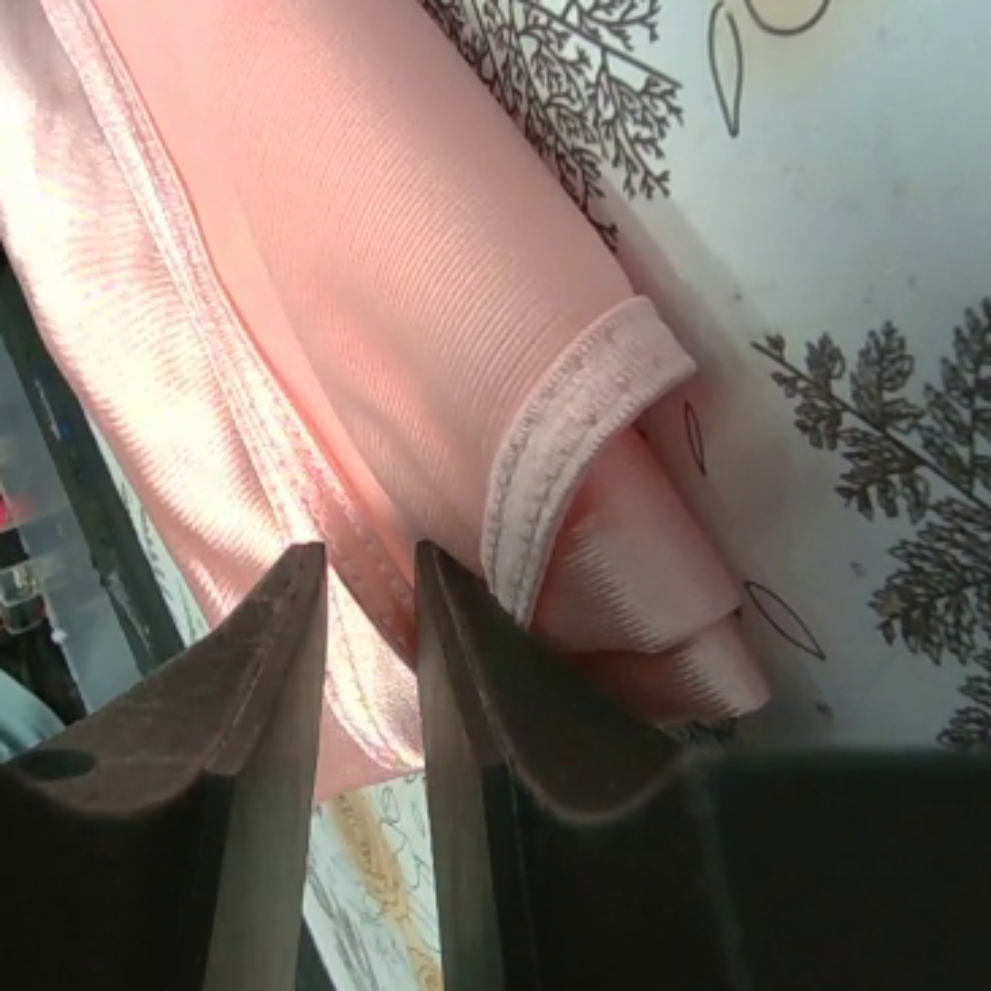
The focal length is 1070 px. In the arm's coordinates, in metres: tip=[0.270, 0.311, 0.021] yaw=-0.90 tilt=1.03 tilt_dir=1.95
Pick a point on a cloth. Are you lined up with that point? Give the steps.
Cloth: pixel (337, 318)
Spot straight below the gripper: (395, 558)
Gap right in the picture ~ -0.004 m
Gap up in the picture ~ 0.039 m
Picture right, in the arm's axes = (cos(yaw), sin(yaw)) = (cos(-0.90), sin(-0.90)) = (0.622, -0.783)
Picture up, in the arm's axes = (-sin(yaw), cos(yaw)) = (0.783, 0.622)
Move = gap right * picture right + gap up * picture up = -0.004 * (0.622, -0.783) + 0.039 * (0.783, 0.622) = (0.028, 0.027) m
Goal = tip + move = (0.270, 0.311) + (0.028, 0.027) = (0.298, 0.338) m
Length of the move = sqrt(0.028**2 + 0.027**2) = 0.039 m
Lined up (within 0.02 m)? 0.039 >= 0.02, so no
